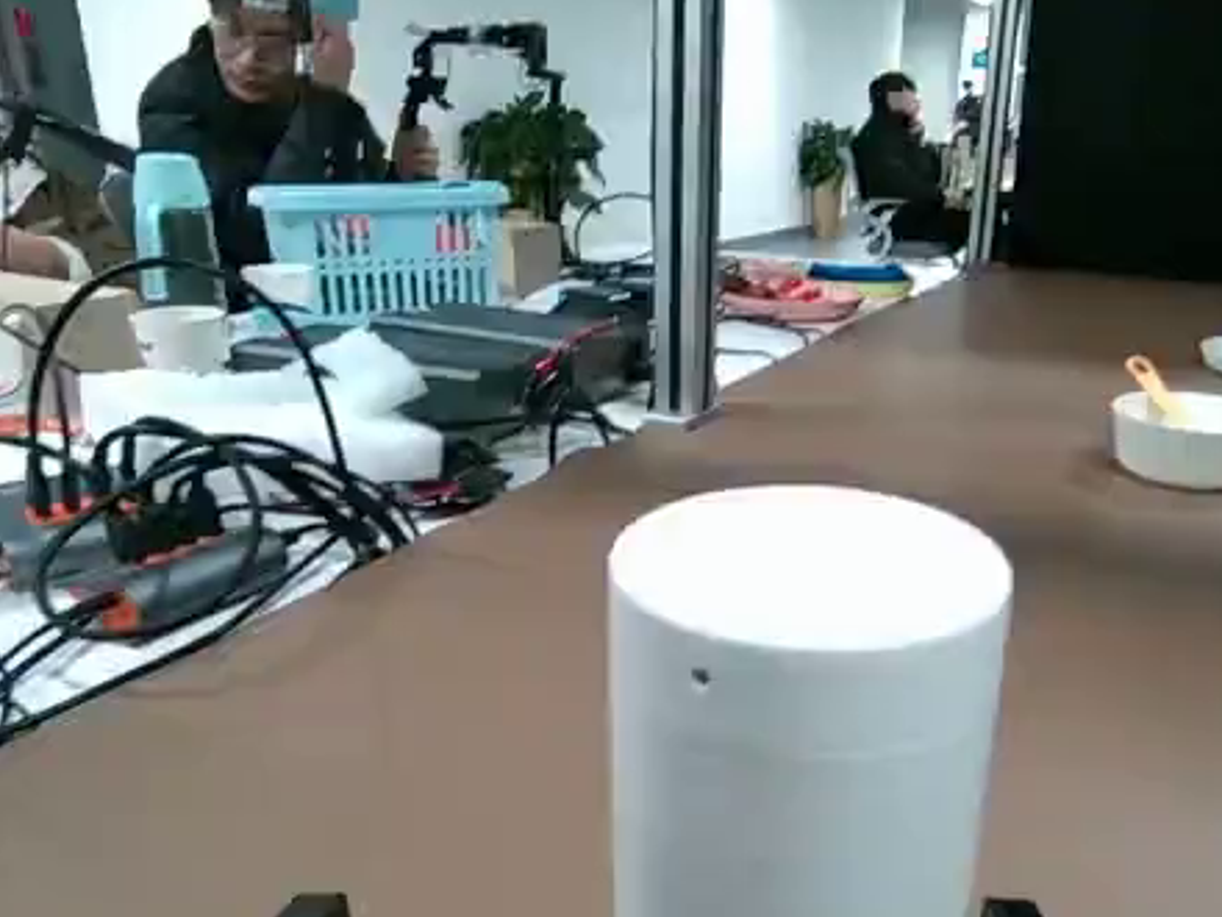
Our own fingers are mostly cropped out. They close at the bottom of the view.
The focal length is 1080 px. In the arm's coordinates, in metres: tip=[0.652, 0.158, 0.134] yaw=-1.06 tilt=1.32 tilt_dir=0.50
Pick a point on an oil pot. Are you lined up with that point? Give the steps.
Oil pot: pixel (806, 823)
Where the gripper would land if lowered straight down: (673, 912)
Offset right in the picture: about 0.019 m
Offset up in the picture: about -0.005 m, ignoring height (the point only appears above the landing spot because of the viewpoint)
Picture right, in the arm's axes = (cos(yaw), sin(yaw)) = (cos(-1.06), sin(-1.06)) = (0.489, -0.872)
Picture up, in the arm's axes = (-sin(yaw), cos(yaw)) = (0.872, 0.489)
Move = offset right * picture right + offset up * picture up = 0.019 * (0.489, -0.872) + (-0.005) * (0.872, 0.489) = (0.005, -0.019) m
Target = tip + move = (0.652, 0.158) + (0.005, -0.019) = (0.657, 0.139) m
Distance to move = sqrt(0.005^2 + (-0.019)^2) = 0.01965 m
Lined up (within 0.02 m)? 0.01965 < 0.02, so yes
